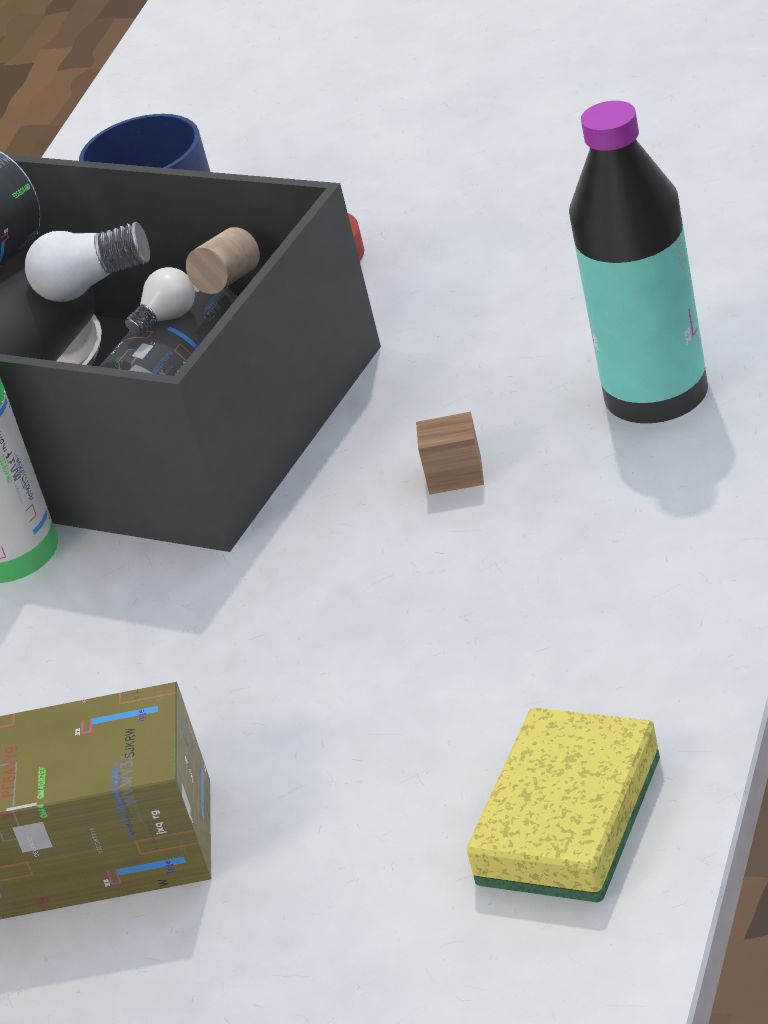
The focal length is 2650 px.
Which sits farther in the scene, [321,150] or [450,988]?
[321,150]

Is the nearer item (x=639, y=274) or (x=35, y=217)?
(x=639, y=274)

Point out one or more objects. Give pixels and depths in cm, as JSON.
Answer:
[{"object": "block", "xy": [449, 453], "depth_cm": 149.8}, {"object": "cylinder", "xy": [222, 260], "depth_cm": 156.6}]

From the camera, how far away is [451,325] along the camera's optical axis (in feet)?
5.394

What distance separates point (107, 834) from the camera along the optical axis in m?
1.286

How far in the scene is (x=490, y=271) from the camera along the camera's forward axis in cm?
168.2

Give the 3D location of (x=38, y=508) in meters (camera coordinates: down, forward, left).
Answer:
(-0.002, 1.524, 0.199)

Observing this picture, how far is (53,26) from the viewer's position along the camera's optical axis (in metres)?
3.921

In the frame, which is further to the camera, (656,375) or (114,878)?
(656,375)

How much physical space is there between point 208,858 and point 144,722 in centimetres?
7.5

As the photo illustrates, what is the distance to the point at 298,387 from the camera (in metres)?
1.557

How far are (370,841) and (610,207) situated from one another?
0.378 m

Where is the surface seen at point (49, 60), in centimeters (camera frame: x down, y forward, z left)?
(-65.4, 383.8, 48.4)

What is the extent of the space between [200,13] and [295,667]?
2.573 feet

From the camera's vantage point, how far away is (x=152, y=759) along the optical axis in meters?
1.281

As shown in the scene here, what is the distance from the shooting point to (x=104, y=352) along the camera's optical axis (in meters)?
1.694

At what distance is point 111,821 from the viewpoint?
4.202 feet

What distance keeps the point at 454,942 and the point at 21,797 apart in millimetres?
220
